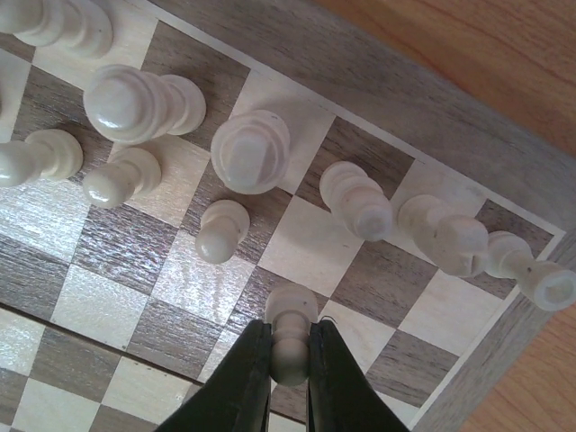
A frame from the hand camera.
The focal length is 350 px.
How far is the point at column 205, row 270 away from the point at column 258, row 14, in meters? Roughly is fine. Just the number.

0.09

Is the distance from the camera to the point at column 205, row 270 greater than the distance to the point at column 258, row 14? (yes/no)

yes

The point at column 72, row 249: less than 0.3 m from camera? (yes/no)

yes

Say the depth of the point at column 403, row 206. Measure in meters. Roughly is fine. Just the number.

0.12

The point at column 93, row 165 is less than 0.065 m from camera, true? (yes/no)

no

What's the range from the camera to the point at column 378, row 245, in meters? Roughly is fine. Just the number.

0.13

